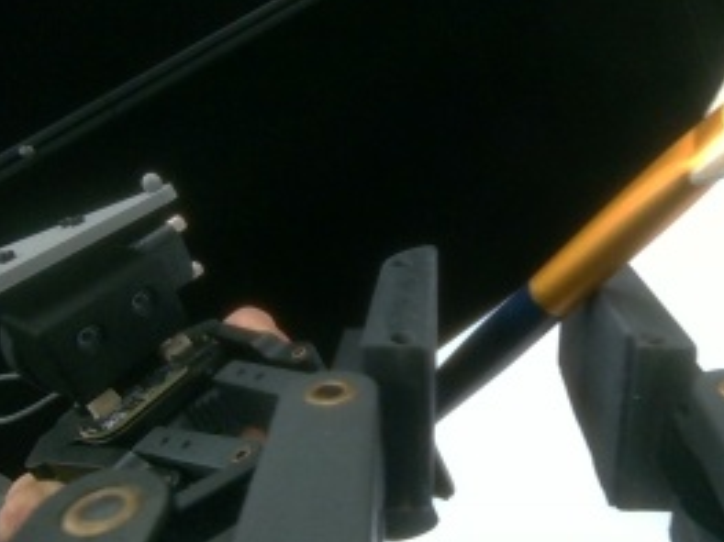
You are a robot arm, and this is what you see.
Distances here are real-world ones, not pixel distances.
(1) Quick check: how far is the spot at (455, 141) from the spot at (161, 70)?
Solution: 502 millimetres.
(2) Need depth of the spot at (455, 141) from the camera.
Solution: 1089 millimetres.
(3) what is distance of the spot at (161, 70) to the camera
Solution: 973 millimetres.
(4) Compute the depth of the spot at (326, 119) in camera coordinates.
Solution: 1031 millimetres.
